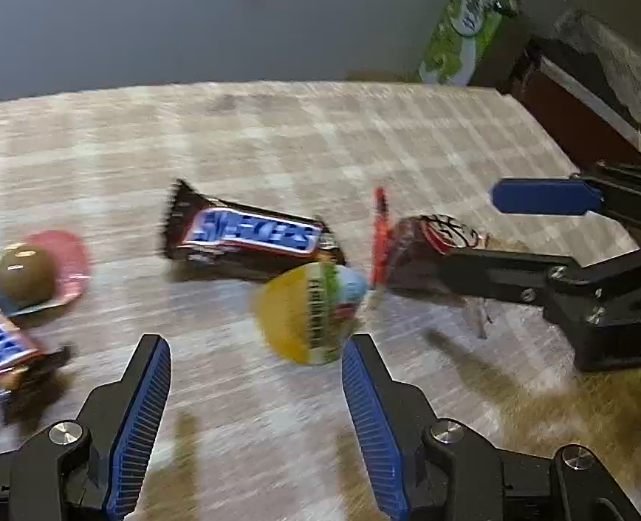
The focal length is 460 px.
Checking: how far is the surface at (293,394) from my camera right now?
6.7 inches.

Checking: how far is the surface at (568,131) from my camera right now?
31.5 inches.

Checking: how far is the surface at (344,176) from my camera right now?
10.1 inches.

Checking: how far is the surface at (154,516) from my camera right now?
5.0 inches.

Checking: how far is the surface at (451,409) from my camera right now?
7.5 inches.

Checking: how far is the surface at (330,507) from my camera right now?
5.8 inches.

